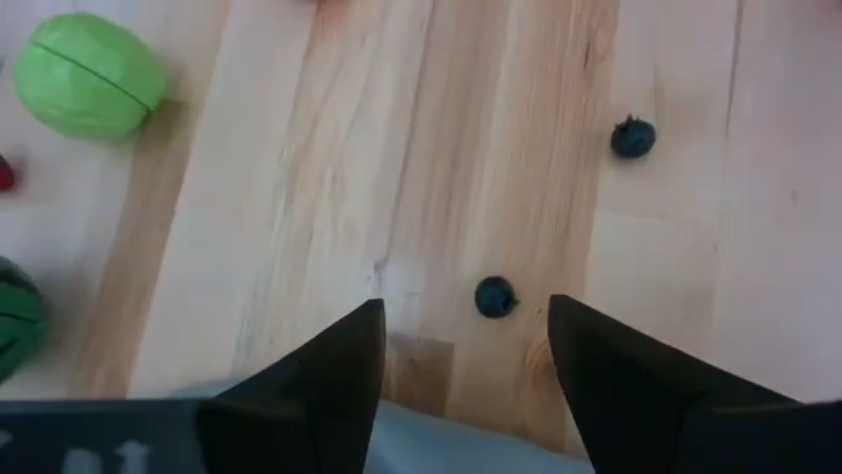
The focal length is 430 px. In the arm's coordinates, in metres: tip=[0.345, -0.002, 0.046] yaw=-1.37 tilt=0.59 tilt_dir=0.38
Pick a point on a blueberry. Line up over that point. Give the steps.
Blueberry: at (496, 298)
Spot straight below the gripper: (470, 324)
Gap right in the image ≈ 0.010 m
Gap up in the image ≈ 0.009 m
Image right, in the arm's axes = (cos(yaw), sin(yaw)) = (cos(-1.37), sin(-1.37)) = (0.199, -0.980)
Image up, in the arm's axes = (-sin(yaw), cos(yaw)) = (0.980, 0.199)
Move = gap right × image right + gap up × image up = 0.010 × (0.199, -0.980) + 0.009 × (0.980, 0.199) = (0.011, -0.008) m
Goal = tip + move = (0.345, -0.002) + (0.011, -0.008) = (0.356, -0.010) m
Distance to move = √(0.011² + (-0.008)²) = 0.014 m
Lined up to begin with (within 0.02 m)? 0.014 < 0.02, so yes
